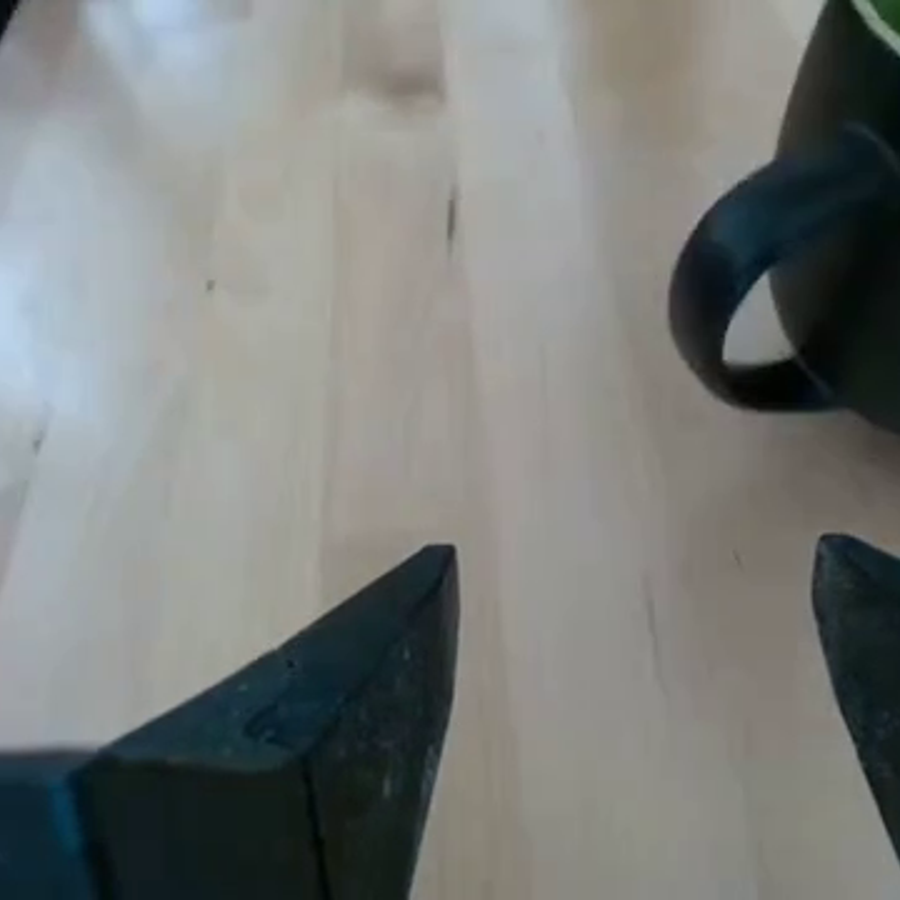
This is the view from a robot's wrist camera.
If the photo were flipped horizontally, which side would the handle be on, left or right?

Left

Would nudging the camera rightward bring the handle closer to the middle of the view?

Yes

